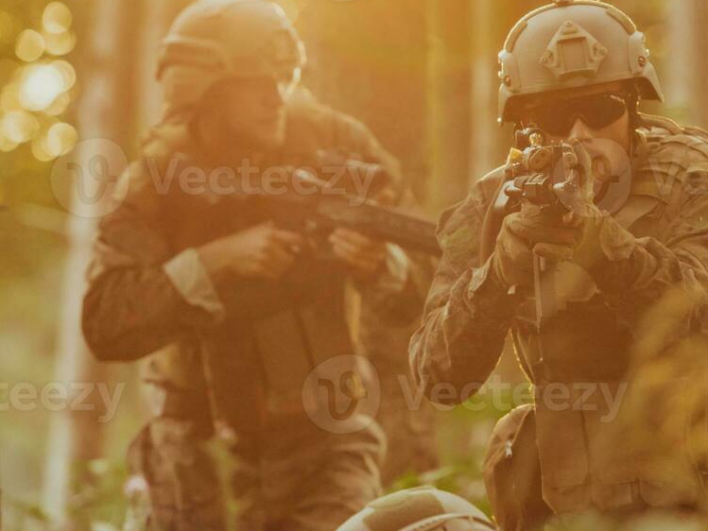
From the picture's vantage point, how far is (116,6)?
2897cm

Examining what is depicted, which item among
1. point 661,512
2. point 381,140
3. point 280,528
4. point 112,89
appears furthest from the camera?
point 112,89

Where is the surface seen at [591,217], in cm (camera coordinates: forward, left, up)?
(736, -53, 11)

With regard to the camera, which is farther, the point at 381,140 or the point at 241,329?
the point at 381,140

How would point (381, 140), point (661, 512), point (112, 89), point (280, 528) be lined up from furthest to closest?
1. point (112, 89)
2. point (381, 140)
3. point (280, 528)
4. point (661, 512)

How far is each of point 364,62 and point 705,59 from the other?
11.9 meters

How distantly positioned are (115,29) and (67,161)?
30.1 ft

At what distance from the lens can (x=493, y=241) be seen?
8.25 metres

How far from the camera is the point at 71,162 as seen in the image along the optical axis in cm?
3285

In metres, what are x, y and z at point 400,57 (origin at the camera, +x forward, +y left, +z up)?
(14.48, -0.20, 0.91)

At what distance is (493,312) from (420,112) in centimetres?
647

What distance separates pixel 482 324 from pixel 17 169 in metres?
45.0

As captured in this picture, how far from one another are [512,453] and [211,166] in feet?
11.8

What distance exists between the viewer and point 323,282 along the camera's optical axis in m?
12.2

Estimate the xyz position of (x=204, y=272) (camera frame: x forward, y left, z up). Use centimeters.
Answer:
(1167, 53, -2)

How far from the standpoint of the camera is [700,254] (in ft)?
26.2

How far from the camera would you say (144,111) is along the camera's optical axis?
3070cm

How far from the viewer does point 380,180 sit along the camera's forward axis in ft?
39.7

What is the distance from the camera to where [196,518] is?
12036 mm

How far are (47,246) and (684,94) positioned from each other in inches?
1412

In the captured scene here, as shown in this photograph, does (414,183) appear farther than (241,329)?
Yes

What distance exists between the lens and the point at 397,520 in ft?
24.7

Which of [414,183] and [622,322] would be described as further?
[414,183]
